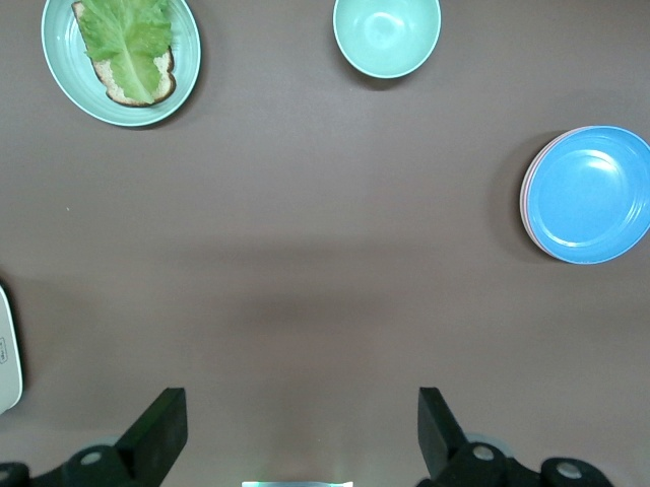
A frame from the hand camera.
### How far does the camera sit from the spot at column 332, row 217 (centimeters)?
58

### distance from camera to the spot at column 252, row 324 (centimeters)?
62

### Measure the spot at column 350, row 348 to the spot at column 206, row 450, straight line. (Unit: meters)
0.31

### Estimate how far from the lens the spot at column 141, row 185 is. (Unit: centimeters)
57

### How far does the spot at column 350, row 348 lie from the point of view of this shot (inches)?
25

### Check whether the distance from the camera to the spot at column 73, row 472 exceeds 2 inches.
yep

